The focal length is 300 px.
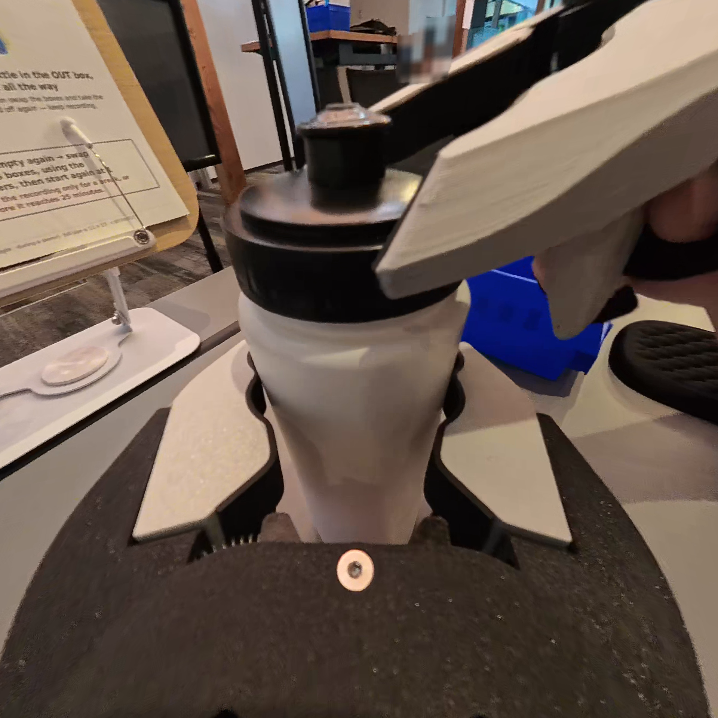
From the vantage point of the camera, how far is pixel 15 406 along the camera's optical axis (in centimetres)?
30.4

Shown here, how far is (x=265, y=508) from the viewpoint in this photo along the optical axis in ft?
0.238

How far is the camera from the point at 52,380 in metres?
0.317

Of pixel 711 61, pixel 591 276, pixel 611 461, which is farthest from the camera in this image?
pixel 611 461

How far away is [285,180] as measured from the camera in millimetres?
76

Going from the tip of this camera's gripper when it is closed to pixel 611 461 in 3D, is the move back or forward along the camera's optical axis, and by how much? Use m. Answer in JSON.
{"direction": "forward", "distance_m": 0.096}

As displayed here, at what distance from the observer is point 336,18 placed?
170.4cm

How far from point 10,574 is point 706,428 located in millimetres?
537

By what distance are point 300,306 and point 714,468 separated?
1.130ft

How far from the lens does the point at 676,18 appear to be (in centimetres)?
4.9

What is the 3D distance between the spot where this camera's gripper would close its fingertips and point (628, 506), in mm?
235

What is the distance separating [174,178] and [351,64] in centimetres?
241.5

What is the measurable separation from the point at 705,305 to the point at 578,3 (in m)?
0.129

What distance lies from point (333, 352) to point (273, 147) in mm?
6022

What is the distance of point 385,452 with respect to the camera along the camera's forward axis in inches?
3.87

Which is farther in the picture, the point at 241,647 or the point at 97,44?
the point at 97,44

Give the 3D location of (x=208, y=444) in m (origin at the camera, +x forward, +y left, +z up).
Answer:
(0.076, 0.038, -0.021)

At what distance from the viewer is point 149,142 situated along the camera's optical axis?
0.909 ft

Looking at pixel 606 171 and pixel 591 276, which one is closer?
pixel 606 171

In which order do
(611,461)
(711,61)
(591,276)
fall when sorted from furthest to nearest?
1. (611,461)
2. (591,276)
3. (711,61)

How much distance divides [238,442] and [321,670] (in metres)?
0.049

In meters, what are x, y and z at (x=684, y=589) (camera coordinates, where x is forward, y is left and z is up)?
(0.179, -0.194, -0.137)

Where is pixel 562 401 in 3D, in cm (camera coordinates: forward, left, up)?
(28.7, -19.4, -4.0)

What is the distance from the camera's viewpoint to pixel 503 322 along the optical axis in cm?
29.2

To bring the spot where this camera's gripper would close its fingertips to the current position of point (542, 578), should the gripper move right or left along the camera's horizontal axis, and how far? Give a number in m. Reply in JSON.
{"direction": "right", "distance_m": 0.033}

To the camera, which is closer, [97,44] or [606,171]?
[606,171]

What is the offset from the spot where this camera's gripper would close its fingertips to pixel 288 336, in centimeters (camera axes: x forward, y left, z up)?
(-7.1, 1.6, -0.2)
